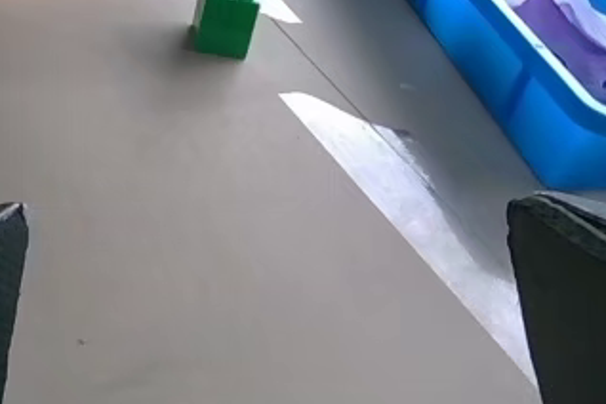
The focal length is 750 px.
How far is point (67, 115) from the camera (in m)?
0.355
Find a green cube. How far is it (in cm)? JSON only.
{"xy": [227, 8], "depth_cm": 40.3}
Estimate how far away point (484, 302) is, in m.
0.325
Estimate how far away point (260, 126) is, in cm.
38.3
